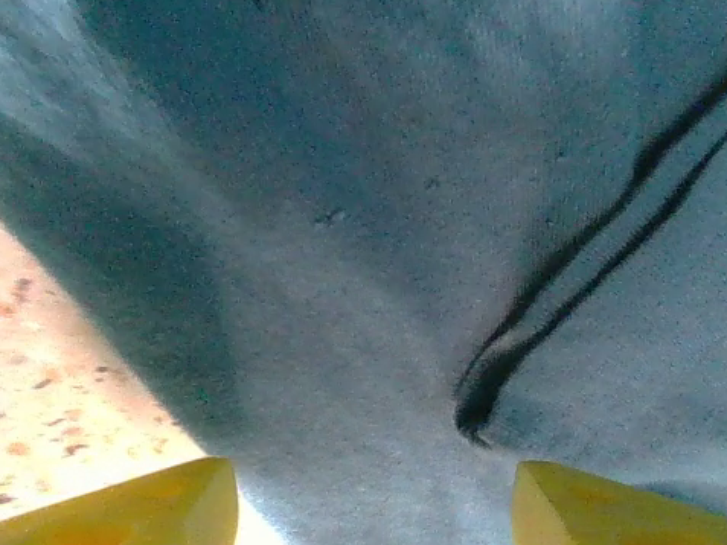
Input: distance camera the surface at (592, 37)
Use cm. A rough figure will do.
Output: 8
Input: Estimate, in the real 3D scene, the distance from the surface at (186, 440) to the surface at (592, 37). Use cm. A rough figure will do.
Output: 10
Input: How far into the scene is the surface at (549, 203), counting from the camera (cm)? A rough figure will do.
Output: 10
